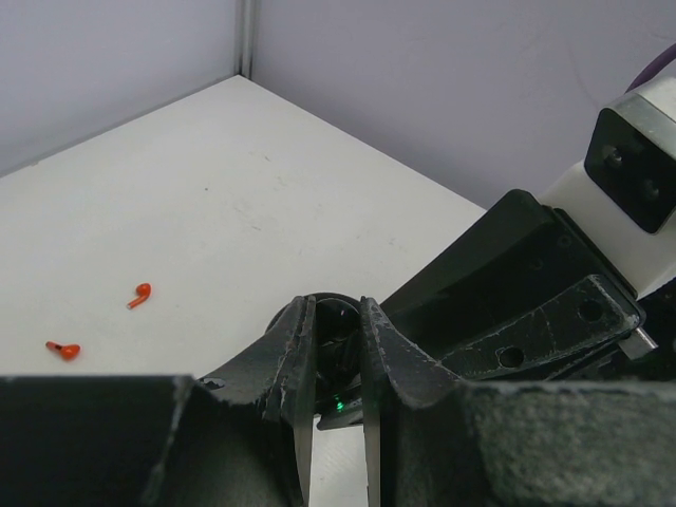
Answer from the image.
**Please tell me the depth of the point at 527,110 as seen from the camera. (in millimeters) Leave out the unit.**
604

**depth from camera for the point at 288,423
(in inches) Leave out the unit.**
3.2

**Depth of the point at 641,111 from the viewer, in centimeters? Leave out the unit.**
13.9

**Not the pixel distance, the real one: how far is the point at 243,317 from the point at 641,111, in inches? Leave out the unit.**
15.9

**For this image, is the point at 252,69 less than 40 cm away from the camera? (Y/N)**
N

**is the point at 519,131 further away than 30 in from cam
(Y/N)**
N

